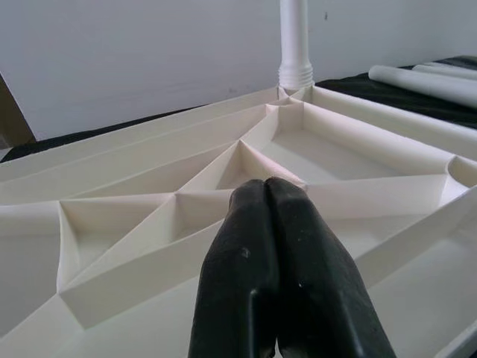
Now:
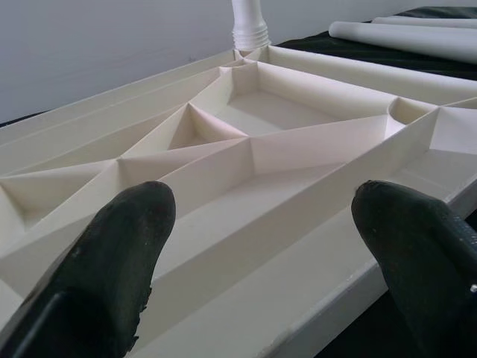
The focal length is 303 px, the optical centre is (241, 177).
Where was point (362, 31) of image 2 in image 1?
[405, 78]
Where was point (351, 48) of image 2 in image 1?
[392, 93]
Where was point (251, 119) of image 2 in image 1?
[297, 159]
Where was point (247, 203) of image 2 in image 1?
hidden
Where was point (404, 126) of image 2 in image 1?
[467, 189]
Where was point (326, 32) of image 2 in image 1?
[365, 74]
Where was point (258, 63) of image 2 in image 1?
[305, 104]
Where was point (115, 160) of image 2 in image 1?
[174, 194]
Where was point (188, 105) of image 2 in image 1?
[239, 142]
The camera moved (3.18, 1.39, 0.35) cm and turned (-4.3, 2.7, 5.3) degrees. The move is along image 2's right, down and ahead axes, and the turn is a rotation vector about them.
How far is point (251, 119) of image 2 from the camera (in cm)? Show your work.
Match in image 1: (297, 159)
Lens distortion: small
Without the rotation = (297, 159) rotated by (4.3, -2.7, -5.3) degrees = (280, 132)
Parallax in x = 280 − 251 = 29 px
Pixels from centre = 280 − 241 = 39 px
Depth = (focal length × move right − pixels from centre × move ahead) ÷ parallax = (303 × 3.18 − 39 × 0.35) ÷ 29 = (963.54 − 13.65) ÷ 29 = 949.89 ÷ 29 = 32.8 cm
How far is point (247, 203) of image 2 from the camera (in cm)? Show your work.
Match in image 1: hidden, so can't triangulate
Estimated depth ≈ 22.0 cm
